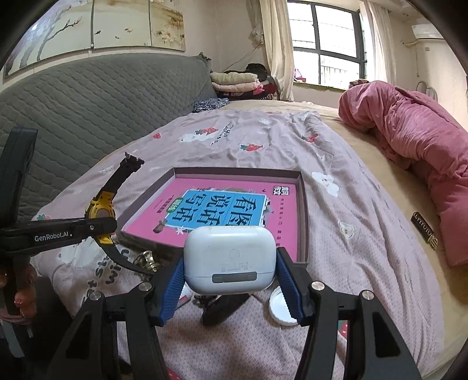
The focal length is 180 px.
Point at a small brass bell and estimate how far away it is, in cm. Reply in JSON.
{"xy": [148, 260], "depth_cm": 21.3}
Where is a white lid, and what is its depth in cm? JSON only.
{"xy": [281, 307], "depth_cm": 17.3}
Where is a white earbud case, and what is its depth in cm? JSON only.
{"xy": [230, 263], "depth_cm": 9.9}
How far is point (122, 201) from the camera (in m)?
0.369
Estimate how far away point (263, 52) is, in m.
1.939
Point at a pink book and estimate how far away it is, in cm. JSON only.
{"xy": [228, 210], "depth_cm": 30.9}
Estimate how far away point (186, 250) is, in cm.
10.0
